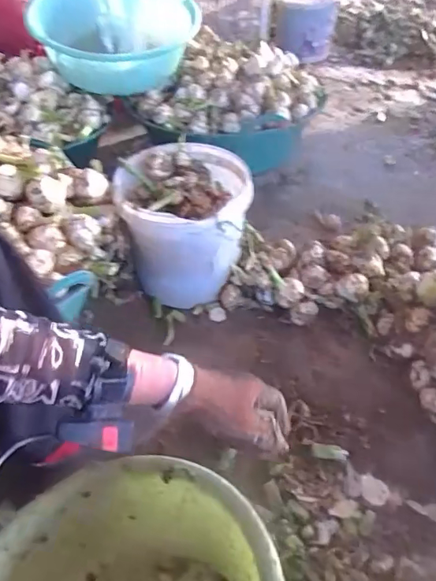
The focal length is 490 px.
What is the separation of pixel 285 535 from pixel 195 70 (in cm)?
103.8

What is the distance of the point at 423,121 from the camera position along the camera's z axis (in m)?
1.48

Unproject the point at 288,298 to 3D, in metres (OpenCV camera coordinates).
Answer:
(0.131, 0.014, 0.908)

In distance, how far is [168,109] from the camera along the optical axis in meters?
1.15

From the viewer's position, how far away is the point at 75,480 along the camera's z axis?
0.61 metres

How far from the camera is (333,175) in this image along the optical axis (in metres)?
1.38

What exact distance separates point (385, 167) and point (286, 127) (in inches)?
14.25

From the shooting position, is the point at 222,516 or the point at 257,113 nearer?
the point at 222,516

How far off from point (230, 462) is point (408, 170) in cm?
95.4

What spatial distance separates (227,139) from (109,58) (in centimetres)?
31.7

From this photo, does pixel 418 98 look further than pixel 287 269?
Yes

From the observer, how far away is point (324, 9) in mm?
1682

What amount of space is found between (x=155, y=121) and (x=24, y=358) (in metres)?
0.88

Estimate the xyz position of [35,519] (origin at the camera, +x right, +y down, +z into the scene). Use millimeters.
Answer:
(-221, 275, 600)

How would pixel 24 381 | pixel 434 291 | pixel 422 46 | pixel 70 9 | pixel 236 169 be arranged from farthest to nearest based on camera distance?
pixel 422 46 > pixel 70 9 > pixel 236 169 > pixel 434 291 > pixel 24 381

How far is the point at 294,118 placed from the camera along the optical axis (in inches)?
45.56

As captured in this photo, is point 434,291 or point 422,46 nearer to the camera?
point 434,291

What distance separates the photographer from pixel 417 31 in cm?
187.9

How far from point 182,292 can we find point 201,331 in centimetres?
8.8

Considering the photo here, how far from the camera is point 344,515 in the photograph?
66.8cm

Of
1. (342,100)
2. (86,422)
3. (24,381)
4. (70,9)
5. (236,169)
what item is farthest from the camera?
(342,100)

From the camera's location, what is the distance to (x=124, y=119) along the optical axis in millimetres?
1346

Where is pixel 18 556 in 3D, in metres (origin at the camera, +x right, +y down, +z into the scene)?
(-0.232, 0.310, 0.581)
